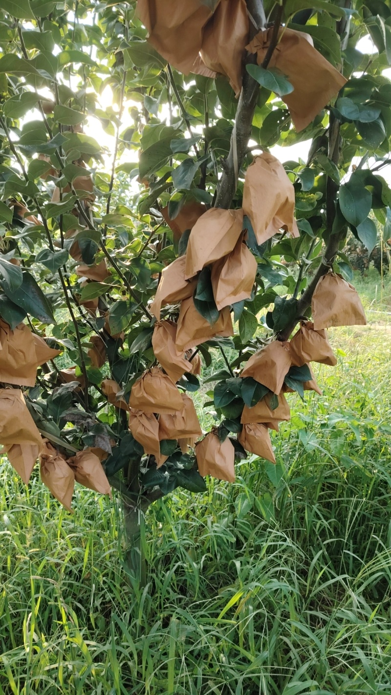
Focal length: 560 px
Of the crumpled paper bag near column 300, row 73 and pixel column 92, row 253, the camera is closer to the crumpled paper bag near column 300, row 73.
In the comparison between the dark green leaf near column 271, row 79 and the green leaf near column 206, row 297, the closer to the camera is the dark green leaf.
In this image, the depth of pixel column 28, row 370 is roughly 140.3 centimeters.
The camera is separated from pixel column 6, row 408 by 137.0 centimeters.
